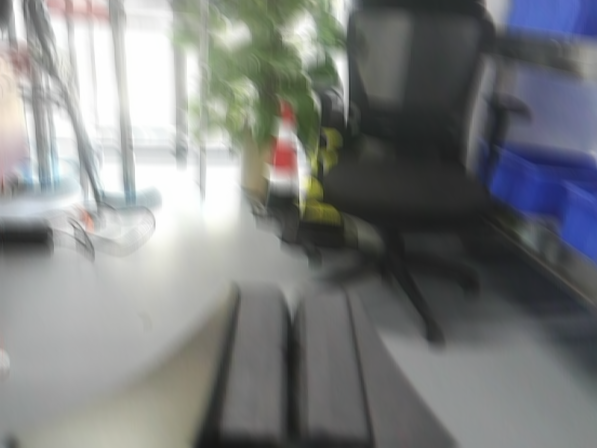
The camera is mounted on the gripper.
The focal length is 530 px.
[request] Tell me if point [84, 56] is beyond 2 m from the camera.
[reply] yes
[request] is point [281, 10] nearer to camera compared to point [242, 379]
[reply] no
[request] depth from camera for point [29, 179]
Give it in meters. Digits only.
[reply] 2.47
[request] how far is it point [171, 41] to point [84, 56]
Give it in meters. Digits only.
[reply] 0.49
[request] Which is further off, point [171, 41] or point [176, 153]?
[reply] point [176, 153]
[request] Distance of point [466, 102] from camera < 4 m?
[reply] yes
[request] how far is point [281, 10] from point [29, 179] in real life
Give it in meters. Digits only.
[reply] 1.39
